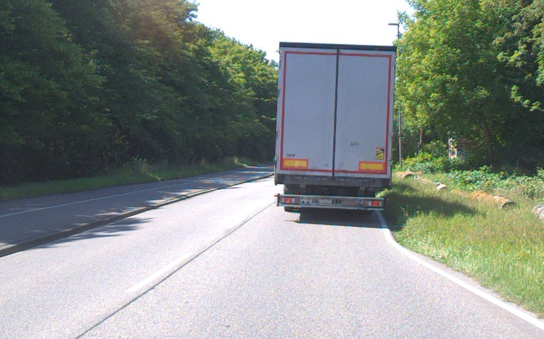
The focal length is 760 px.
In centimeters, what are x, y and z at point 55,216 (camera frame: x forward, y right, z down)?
(1805, -511, 106)

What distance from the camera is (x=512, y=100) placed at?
3408cm

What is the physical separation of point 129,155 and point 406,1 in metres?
21.6

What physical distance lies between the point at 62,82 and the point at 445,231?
73.7ft

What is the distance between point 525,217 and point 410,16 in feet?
75.4

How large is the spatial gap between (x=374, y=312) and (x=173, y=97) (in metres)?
42.6

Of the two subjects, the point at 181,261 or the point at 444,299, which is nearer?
the point at 444,299

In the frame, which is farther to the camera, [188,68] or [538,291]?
[188,68]

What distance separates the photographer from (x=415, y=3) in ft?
119

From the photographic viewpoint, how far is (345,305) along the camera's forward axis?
7583 millimetres

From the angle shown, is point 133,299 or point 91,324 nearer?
point 91,324

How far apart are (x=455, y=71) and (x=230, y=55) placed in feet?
144

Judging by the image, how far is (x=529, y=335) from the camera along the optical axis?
6321mm

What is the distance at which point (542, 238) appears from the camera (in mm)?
11961

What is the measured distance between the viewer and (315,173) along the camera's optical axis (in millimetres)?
16080

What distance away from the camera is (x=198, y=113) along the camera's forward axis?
58733 mm

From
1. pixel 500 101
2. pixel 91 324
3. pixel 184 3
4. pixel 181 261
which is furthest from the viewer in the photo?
pixel 184 3

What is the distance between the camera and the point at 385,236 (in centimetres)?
1417

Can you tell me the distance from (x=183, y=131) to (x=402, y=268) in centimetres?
4557

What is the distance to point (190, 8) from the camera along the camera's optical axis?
2603 inches

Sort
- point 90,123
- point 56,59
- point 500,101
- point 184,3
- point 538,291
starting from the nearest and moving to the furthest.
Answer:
point 538,291, point 56,59, point 500,101, point 90,123, point 184,3

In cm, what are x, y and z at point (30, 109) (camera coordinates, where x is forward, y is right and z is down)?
(2965, -941, -224)

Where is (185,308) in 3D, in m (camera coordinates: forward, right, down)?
(7.37, -0.83, 1.28)
